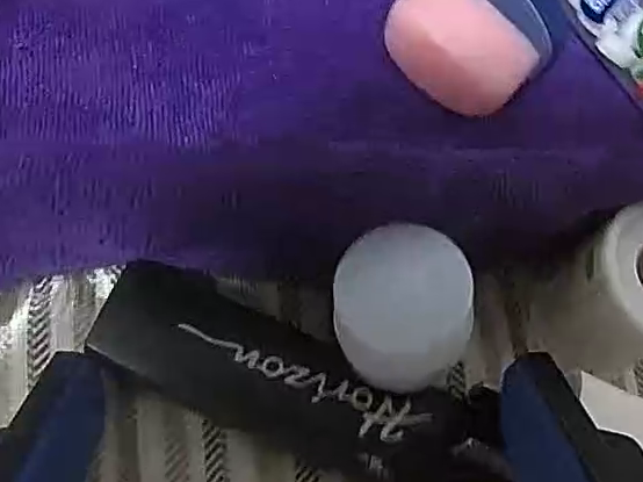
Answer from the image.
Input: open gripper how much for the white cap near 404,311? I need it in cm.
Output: 2.3
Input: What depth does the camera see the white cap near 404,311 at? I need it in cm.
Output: 10.8
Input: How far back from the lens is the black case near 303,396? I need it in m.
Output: 0.116
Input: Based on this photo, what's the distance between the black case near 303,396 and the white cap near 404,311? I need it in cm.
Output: 2.4
